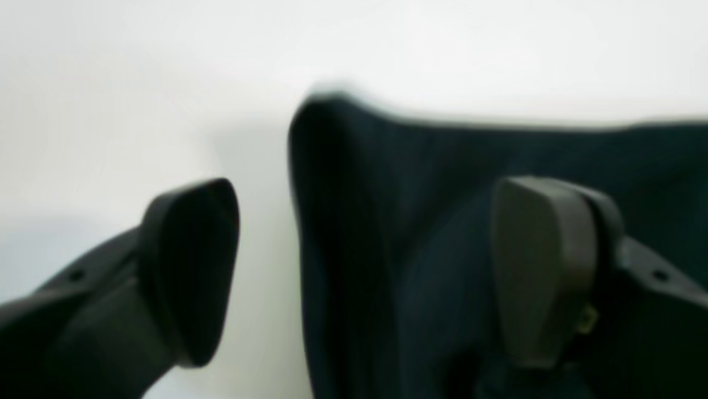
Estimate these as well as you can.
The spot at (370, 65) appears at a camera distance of 20.6 cm.
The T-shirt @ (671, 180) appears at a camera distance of 16.3 cm.
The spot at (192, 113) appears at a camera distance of 20.0 cm.
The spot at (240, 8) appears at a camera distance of 21.6 cm.
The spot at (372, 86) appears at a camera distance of 20.3 cm.
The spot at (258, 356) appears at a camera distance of 16.9 cm.
